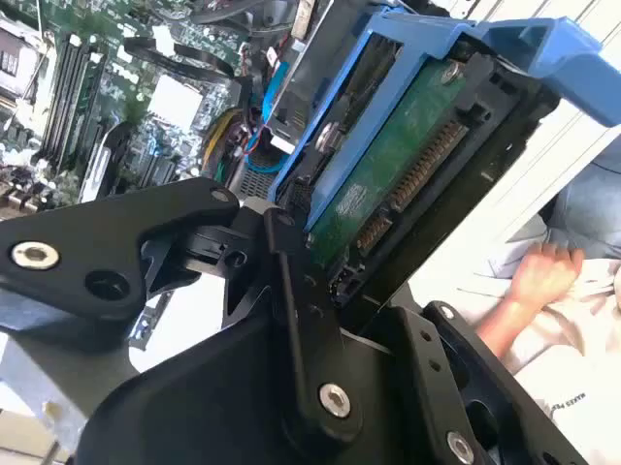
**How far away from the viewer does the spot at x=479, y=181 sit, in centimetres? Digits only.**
8.6

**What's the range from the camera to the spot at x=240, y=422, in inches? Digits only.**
2.4

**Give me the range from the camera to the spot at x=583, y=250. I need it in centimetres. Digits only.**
72.8

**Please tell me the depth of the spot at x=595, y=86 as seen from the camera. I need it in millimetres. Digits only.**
70

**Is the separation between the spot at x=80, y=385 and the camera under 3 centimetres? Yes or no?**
no

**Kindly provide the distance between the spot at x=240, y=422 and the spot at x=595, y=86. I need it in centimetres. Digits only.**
8.6

